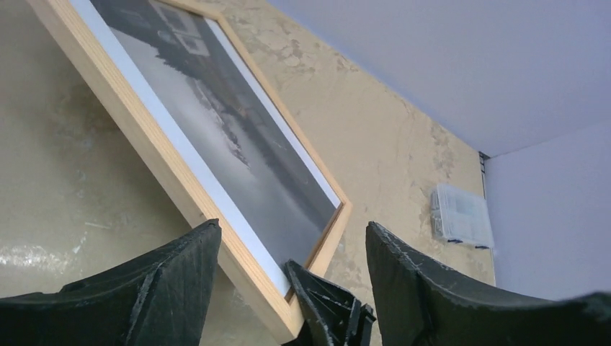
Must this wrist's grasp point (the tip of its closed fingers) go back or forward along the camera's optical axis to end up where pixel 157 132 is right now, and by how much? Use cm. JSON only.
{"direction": "forward", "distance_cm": 11.4}

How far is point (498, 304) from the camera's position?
4.8 centimetres

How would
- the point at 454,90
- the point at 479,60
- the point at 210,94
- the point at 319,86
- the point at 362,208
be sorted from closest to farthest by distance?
the point at 210,94 < the point at 362,208 < the point at 319,86 < the point at 479,60 < the point at 454,90

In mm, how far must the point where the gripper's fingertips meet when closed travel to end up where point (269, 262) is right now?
168

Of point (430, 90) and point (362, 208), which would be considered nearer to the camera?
point (362, 208)

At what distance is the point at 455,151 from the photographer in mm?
923

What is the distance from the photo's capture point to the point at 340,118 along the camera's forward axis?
0.673m

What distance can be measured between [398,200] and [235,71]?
1.443ft

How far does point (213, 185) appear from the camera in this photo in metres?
0.292

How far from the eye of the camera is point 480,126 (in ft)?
3.015

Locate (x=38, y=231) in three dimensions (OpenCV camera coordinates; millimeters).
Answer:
(-296, 60, 334)

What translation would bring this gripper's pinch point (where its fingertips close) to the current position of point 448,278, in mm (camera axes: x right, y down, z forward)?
(44, 3, -67)

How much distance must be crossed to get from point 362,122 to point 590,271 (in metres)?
0.645

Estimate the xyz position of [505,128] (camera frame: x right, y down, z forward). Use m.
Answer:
(0.579, -0.140, 0.911)

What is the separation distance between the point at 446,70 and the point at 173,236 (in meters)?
0.717

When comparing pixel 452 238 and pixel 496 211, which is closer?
pixel 452 238

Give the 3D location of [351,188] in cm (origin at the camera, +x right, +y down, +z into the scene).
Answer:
(8.4, 2.6, 62.6)

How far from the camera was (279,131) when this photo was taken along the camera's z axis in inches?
19.37

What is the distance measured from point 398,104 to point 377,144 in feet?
0.577

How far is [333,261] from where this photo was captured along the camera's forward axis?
54.5 cm

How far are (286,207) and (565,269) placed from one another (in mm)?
791

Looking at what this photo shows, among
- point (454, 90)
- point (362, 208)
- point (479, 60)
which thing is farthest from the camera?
point (454, 90)

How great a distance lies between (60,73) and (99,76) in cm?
21.7

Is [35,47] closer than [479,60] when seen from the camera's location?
Yes

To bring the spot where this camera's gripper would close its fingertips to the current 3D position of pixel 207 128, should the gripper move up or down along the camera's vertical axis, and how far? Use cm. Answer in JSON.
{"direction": "up", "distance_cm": 7.6}

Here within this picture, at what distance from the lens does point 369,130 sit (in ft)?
2.354

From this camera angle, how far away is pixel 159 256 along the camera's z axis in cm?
9.6
